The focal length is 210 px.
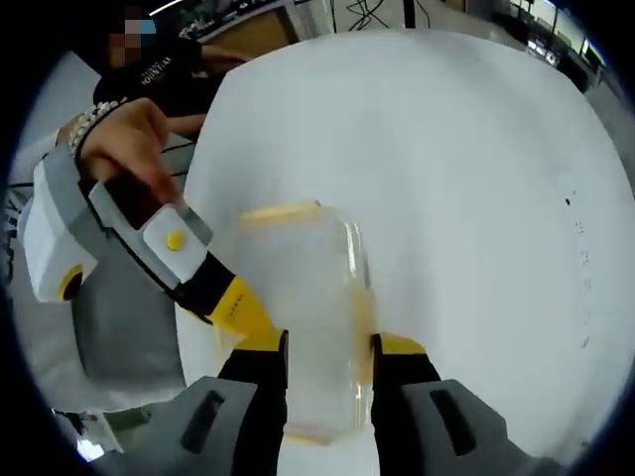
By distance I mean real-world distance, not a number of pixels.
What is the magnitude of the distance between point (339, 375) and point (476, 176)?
0.258m

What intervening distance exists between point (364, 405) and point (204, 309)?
182 mm

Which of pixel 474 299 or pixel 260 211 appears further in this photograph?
pixel 260 211

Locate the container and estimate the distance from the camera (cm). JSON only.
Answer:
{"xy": [304, 317], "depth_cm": 19.8}

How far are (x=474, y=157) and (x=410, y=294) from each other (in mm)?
178

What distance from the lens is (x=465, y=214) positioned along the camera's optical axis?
179 millimetres

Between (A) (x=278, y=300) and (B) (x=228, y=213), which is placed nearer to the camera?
(A) (x=278, y=300)

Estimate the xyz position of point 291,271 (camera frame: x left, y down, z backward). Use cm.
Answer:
(3.5, 3.1, -21.2)

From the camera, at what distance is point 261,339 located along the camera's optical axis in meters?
0.094

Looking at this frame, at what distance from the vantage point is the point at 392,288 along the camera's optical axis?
184mm

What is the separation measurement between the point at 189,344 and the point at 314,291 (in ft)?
0.688

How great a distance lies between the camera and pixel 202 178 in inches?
11.16

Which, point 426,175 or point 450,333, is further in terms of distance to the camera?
point 426,175

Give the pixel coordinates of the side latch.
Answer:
(364, 307)

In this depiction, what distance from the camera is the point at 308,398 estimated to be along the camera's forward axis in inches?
6.95

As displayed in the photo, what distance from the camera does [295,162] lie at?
0.241 metres

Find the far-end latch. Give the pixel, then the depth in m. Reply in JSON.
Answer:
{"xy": [281, 212], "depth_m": 0.228}

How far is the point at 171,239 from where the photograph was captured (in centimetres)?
6.3

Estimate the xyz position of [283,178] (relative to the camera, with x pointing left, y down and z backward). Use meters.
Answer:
(0.051, -0.074, -0.240)

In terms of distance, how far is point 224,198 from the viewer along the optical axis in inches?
10.17
